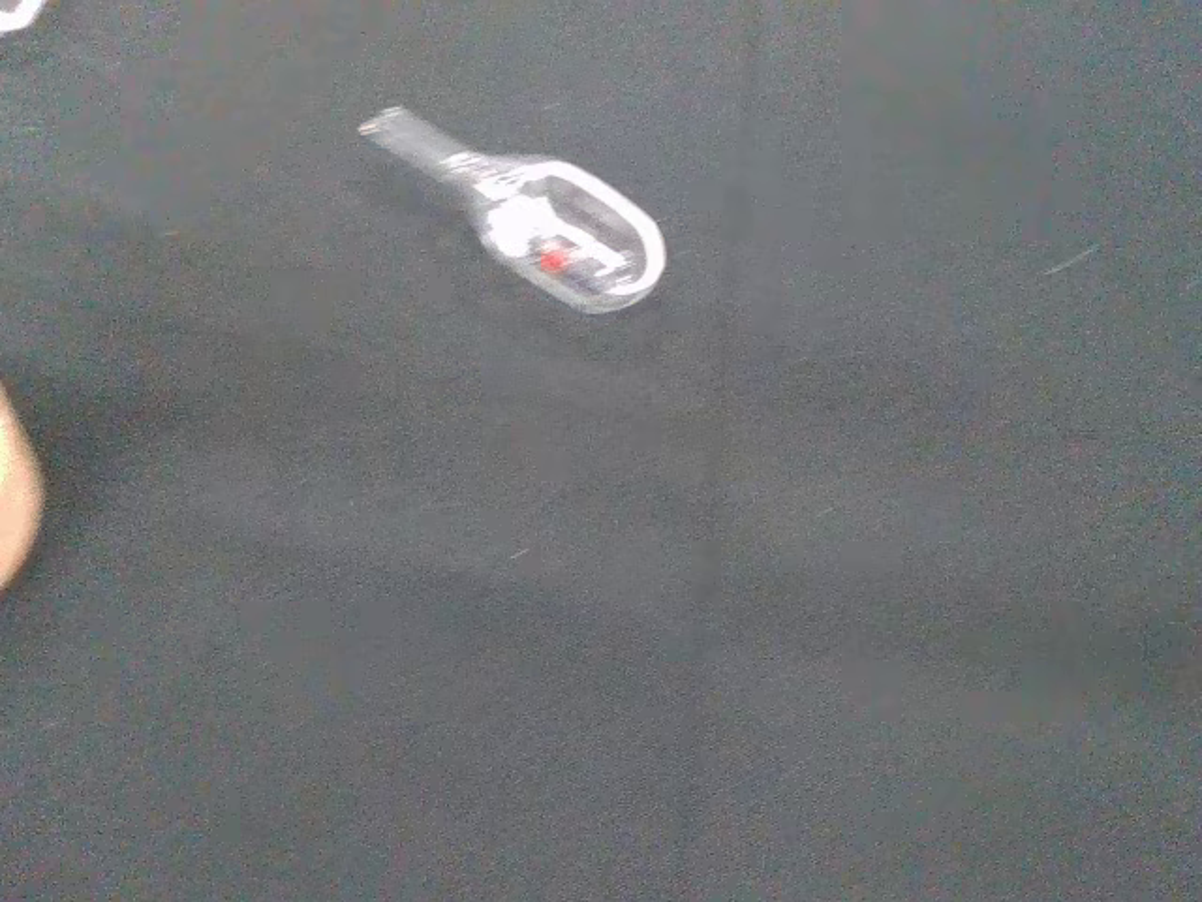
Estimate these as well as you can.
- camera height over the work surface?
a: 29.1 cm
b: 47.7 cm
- a
